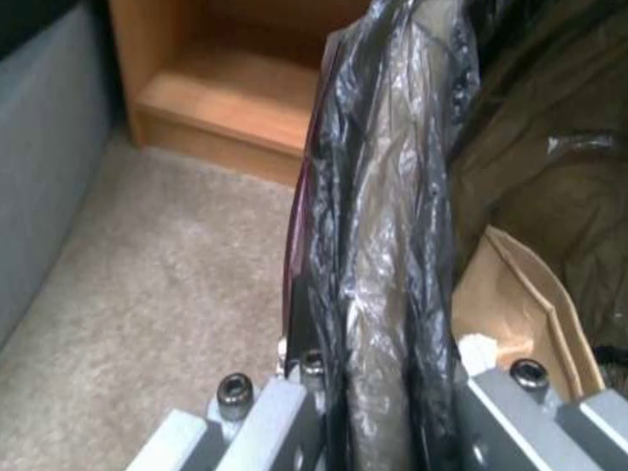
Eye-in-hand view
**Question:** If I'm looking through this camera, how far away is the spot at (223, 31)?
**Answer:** About 82.6cm from the camera.

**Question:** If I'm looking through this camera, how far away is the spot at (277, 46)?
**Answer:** About 82.0cm from the camera.

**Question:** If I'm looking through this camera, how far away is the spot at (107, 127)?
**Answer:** About 68.4cm from the camera.

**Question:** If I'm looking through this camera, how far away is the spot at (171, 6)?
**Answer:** About 72.2cm from the camera.

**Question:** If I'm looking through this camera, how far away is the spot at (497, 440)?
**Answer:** About 8.1cm from the camera.

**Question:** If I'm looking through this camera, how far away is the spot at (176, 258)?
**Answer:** About 57.2cm from the camera.

